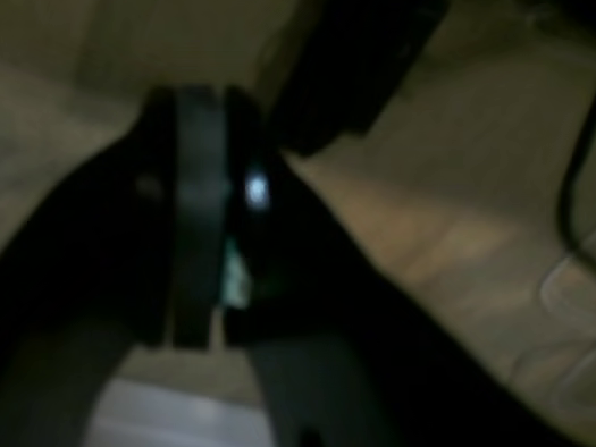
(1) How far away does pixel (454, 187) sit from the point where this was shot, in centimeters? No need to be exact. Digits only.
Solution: 108
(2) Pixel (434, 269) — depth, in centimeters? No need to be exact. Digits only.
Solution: 120
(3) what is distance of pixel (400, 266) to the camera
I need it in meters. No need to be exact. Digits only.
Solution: 1.19
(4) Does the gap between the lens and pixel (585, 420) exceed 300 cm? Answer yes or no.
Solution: no
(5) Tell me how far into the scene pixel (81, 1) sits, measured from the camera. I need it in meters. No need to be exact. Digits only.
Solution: 0.80
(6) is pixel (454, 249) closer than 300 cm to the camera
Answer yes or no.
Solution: yes
